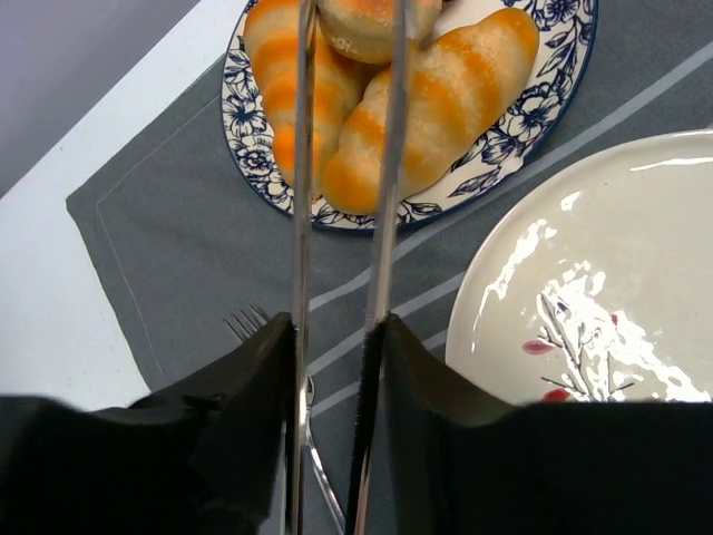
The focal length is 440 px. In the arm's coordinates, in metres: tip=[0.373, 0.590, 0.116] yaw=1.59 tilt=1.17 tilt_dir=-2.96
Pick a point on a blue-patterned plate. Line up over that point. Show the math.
Blue-patterned plate: pixel (243, 132)
Where the gripper would land: (403, 344)
Offset right in the image ≈ -0.095 m
Offset up in the image ≈ 0.133 m
Image right, in the arm's axes = (cos(yaw), sin(yaw)) = (cos(1.59), sin(1.59)) = (-0.019, 1.000)
Image up, in the arm's axes = (-sin(yaw), cos(yaw)) = (-1.000, -0.019)
Move = offset right × image right + offset up × image up = -0.095 × (-0.019, 1.000) + 0.133 × (-1.000, -0.019) = (-0.131, -0.098) m
Target = tip + move = (0.373, 0.590) + (-0.131, -0.098) = (0.242, 0.492) m
Length of the move = √((-0.131)² + (-0.098)²) = 0.164 m
Already lined up (within 0.02 m)? 0.164 ≥ 0.02, so no
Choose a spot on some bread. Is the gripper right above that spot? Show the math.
Bread: pixel (359, 27)
Where the gripper would land: (403, 344)
Offset right in the image ≈ 0.004 m
Offset up in the image ≈ 0.128 m
Image right, in the arm's axes = (cos(yaw), sin(yaw)) = (cos(1.59), sin(1.59)) = (-0.019, 1.000)
Image up, in the arm's axes = (-sin(yaw), cos(yaw)) = (-1.000, -0.019)
Move = offset right × image right + offset up × image up = 0.004 × (-0.019, 1.000) + 0.128 × (-1.000, -0.019) = (-0.128, 0.002) m
Target = tip + move = (0.373, 0.590) + (-0.128, 0.002) = (0.245, 0.592) m
Length of the move = √((-0.128)² + 0.002²) = 0.128 m
Lined up (within 0.02 m)? 0.128 ≥ 0.02, so no
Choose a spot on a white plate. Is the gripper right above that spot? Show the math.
White plate: pixel (624, 279)
Where the gripper would land: (403, 344)
Offset right in the image ≈ 0.102 m
Offset up in the image ≈ 0.025 m
Image right, in the arm's axes = (cos(yaw), sin(yaw)) = (cos(1.59), sin(1.59)) = (-0.019, 1.000)
Image up, in the arm's axes = (-sin(yaw), cos(yaw)) = (-1.000, -0.019)
Move = offset right × image right + offset up × image up = 0.102 × (-0.019, 1.000) + 0.025 × (-1.000, -0.019) = (-0.027, 0.102) m
Target = tip + move = (0.373, 0.590) + (-0.027, 0.102) = (0.346, 0.692) m
Length of the move = √((-0.027)² + 0.102²) = 0.106 m
Lined up (within 0.02 m)? 0.106 ≥ 0.02, so no
